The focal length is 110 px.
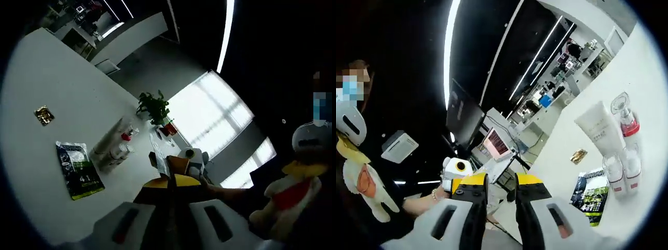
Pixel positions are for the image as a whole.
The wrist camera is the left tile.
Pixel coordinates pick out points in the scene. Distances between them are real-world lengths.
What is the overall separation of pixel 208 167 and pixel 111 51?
3709mm

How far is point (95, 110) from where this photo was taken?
0.461 meters

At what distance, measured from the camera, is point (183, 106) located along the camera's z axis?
2695 millimetres

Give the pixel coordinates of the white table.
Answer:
(46,78)

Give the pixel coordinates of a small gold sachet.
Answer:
(43, 115)

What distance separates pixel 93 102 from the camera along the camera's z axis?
48.4 cm

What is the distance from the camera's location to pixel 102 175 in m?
0.271

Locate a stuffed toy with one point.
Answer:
[290,200]

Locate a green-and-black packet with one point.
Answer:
(78, 170)

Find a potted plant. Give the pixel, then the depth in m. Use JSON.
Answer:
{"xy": [155, 107], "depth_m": 1.066}

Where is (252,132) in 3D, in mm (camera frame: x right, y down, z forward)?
(2125, 198, 2174)

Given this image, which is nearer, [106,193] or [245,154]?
[106,193]

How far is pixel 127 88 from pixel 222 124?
2773 mm

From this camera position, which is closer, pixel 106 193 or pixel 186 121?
pixel 106 193

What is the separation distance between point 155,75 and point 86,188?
312.7 centimetres

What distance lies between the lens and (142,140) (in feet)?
2.534

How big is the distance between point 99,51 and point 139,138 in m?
2.629

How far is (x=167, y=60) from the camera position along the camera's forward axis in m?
2.920

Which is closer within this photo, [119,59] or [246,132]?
[246,132]

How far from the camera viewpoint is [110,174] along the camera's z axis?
306 mm

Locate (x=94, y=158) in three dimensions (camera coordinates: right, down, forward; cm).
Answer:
(-23.9, 10.7, 28.2)

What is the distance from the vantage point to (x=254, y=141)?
212.4 centimetres

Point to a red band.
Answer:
[126,136]
